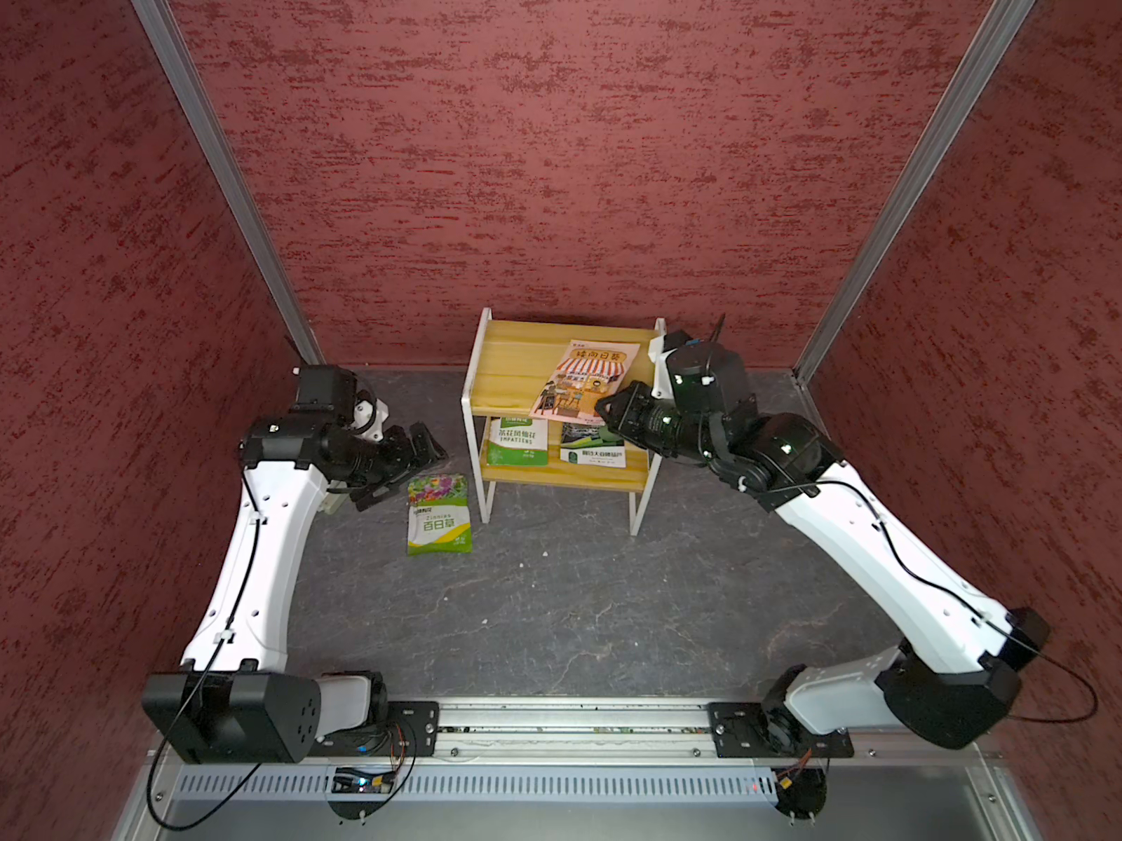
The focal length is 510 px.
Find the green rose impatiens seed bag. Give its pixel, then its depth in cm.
(512, 441), 89.2 cm
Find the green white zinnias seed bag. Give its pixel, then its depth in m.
(440, 514), 0.973 m
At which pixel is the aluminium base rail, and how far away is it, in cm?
(558, 768), 74.9 cm
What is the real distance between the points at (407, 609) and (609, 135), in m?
0.87
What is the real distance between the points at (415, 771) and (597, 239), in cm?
93.7
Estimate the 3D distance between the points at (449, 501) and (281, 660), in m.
0.58
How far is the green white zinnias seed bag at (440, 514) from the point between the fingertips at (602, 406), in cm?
44.6
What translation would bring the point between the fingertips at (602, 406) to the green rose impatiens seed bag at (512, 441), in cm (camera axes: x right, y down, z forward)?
-13.1, 5.7, 20.6
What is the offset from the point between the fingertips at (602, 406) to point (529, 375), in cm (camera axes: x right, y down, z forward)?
-10.0, -4.8, 7.9
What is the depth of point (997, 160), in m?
0.76
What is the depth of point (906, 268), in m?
0.94
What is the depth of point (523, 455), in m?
0.88
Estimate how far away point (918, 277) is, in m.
0.91
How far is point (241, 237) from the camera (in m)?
0.96
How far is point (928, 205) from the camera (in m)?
0.89
